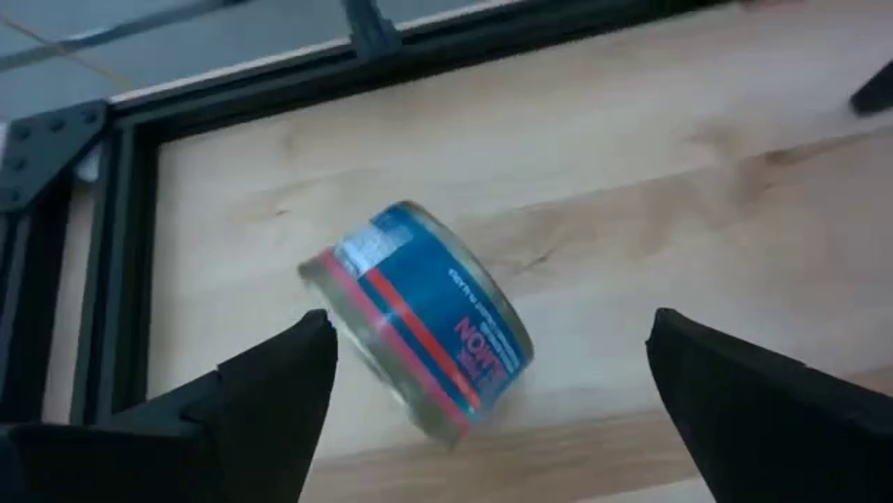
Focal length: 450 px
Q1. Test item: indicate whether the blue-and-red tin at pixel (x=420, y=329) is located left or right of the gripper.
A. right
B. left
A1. B

